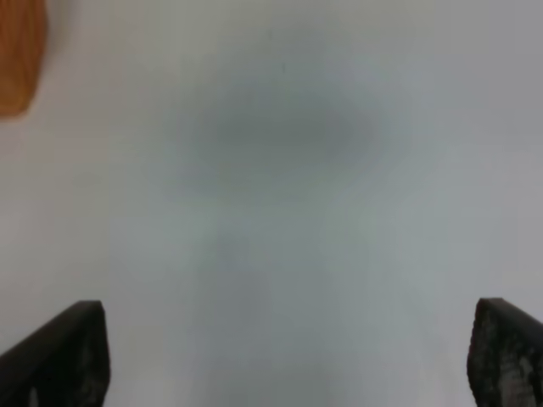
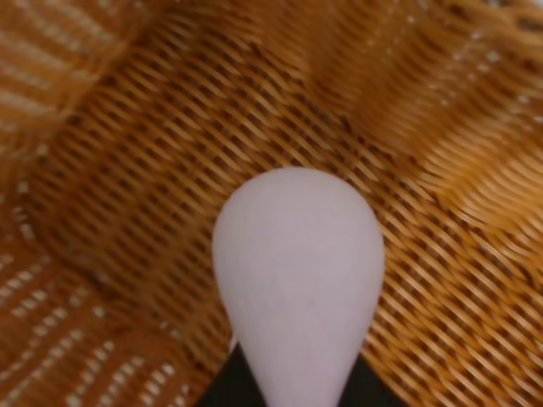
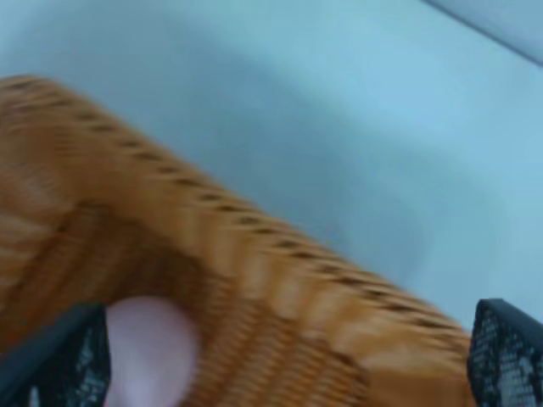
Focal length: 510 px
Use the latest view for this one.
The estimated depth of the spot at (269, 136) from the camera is 0.336 meters.
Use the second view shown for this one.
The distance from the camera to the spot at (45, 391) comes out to 0.086 meters.
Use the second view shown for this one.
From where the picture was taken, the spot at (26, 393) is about 0.081 meters away.
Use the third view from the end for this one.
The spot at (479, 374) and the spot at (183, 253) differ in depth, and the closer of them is the spot at (479, 374).
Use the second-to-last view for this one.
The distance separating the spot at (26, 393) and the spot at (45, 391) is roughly 0.005 meters.
